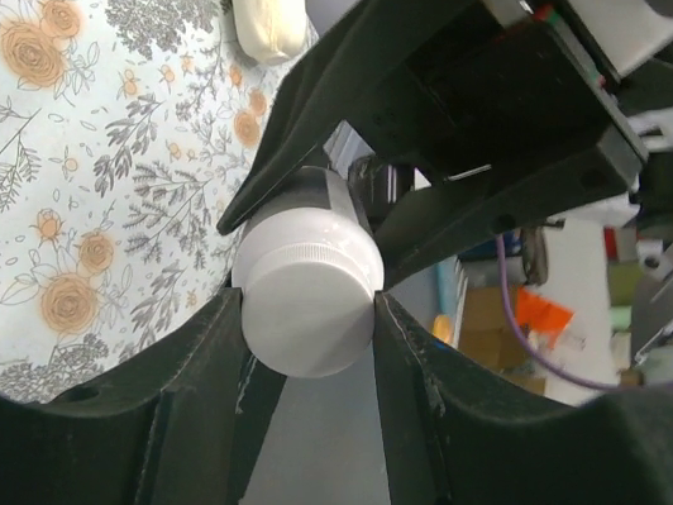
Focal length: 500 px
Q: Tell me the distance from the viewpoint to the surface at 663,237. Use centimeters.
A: The surface at 663,237 appears at a camera distance of 46.8 cm.
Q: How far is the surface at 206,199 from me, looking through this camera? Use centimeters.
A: The surface at 206,199 lies at roughly 45.0 cm from the camera.
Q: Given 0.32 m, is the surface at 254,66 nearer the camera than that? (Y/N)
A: N
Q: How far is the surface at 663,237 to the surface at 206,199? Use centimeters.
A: The segment joining the surface at 663,237 and the surface at 206,199 has a length of 42.3 cm.
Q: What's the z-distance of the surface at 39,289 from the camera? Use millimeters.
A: Looking through the camera, the surface at 39,289 is about 312 mm away.
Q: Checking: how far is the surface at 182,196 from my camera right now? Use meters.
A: Along the camera's viewing axis, the surface at 182,196 is 0.426 m out.
